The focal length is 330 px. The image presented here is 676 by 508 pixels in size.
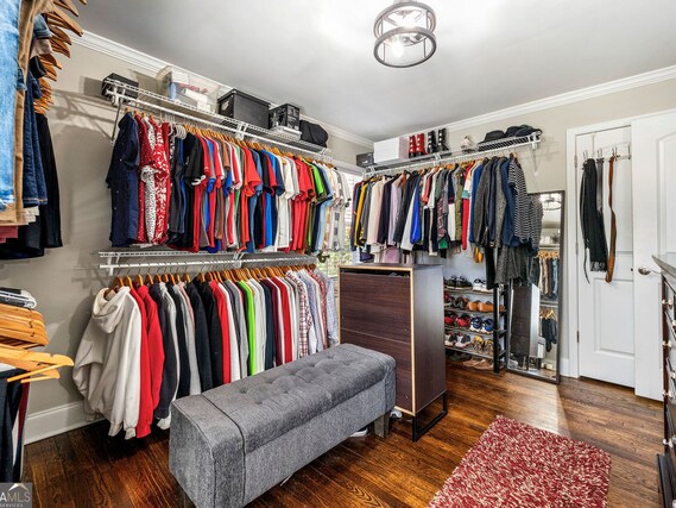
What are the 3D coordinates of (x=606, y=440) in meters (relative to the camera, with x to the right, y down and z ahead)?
(1.64, 1.14, 2.01)

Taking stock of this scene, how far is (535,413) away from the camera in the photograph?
7.70 ft

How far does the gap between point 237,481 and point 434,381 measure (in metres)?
1.39

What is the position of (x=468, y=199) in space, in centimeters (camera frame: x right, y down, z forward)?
(117, -49, 295)

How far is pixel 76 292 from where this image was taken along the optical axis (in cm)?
213

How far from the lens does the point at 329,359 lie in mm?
2015

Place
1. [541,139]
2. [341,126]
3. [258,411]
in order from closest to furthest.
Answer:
[258,411]
[541,139]
[341,126]

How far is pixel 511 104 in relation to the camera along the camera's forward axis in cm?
324

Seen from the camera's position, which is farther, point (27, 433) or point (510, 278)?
point (510, 278)

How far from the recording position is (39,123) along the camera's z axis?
5.38 ft

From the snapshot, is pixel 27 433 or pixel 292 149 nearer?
pixel 27 433

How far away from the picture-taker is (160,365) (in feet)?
6.36

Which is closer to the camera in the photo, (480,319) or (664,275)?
(664,275)

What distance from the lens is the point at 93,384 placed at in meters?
1.96

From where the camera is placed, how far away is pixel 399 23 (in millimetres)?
1741

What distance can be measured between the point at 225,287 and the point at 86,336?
855 mm

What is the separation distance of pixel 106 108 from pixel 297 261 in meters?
1.94

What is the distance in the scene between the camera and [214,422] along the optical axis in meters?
1.33

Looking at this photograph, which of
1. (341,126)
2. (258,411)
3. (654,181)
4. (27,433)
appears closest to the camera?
(258,411)

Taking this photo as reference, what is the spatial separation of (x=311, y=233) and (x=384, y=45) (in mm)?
1605

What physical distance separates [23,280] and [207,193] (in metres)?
1.18

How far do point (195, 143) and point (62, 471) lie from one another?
2.00 metres

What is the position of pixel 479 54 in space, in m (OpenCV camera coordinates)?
(1.02, -1.45, 2.38)
